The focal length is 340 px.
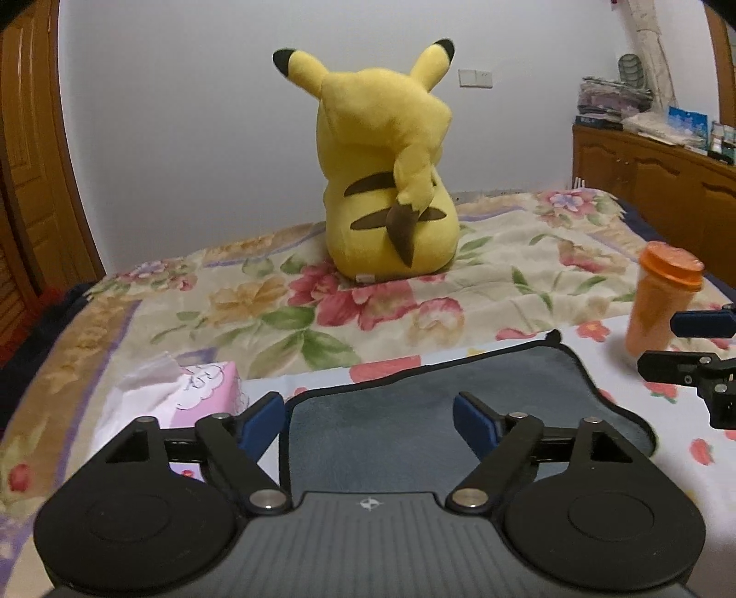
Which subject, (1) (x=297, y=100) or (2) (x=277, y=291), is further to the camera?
(1) (x=297, y=100)

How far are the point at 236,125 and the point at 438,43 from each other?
1.024 metres

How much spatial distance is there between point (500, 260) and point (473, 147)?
1.138 meters

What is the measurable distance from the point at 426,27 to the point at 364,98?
3.985ft

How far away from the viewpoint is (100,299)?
556 mm

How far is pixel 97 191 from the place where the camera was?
1.185 m

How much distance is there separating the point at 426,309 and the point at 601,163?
1.526 m

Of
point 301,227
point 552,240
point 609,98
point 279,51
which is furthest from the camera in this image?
point 609,98

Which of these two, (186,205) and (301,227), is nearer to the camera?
(301,227)

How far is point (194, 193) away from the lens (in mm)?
1325

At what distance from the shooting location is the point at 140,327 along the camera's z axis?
19.37 inches

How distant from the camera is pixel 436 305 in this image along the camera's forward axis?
494 millimetres

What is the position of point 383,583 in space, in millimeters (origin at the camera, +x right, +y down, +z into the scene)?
(2, 39, 39)

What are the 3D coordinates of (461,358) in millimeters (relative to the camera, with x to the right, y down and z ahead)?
(94, 42, 352)

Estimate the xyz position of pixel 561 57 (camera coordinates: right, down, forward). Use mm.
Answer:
(985, -1351, 1170)

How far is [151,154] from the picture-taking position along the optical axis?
1175 millimetres

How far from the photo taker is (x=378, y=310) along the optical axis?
491mm

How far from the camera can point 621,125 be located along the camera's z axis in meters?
1.080

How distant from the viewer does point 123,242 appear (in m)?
1.357

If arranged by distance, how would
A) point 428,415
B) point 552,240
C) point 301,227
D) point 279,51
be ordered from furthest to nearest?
point 301,227 > point 552,240 > point 279,51 > point 428,415

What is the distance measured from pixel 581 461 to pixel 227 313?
551mm

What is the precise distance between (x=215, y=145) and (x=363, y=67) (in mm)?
720

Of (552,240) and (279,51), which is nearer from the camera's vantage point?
(279,51)
